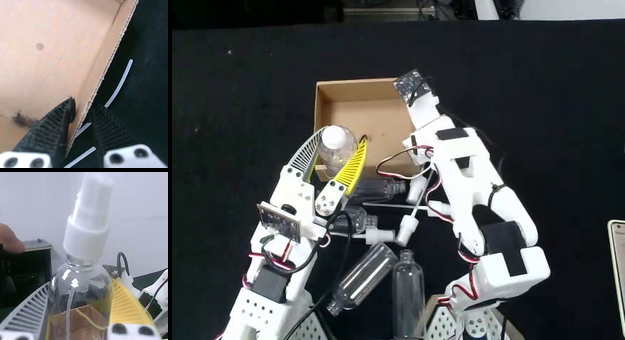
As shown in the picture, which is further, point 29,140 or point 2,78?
point 2,78

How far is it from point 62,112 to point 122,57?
8.0cm

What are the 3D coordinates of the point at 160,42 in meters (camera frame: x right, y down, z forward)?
(0.077, -0.041, 0.157)

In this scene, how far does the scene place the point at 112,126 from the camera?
0.327ft

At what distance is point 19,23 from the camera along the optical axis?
0.145 metres

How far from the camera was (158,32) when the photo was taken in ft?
0.513

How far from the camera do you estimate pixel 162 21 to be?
157 mm

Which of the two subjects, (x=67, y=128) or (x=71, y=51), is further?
(x=71, y=51)

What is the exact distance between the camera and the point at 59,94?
15.0 cm

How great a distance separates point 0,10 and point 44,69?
6.4 centimetres

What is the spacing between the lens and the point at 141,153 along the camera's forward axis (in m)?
0.079

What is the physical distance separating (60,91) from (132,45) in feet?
0.274

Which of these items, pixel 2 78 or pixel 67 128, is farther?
pixel 2 78

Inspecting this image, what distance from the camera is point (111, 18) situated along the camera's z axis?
15.1 cm

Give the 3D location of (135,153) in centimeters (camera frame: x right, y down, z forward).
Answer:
(2.5, 3.5, 7.8)

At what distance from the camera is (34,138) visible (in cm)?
9.2

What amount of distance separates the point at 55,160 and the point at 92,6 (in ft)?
0.435

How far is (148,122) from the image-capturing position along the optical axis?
0.519 ft

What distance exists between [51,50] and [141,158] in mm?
114

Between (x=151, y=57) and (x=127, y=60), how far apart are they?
0.025 meters

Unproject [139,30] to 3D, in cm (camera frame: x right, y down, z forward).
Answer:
(5.5, -5.3, 15.5)
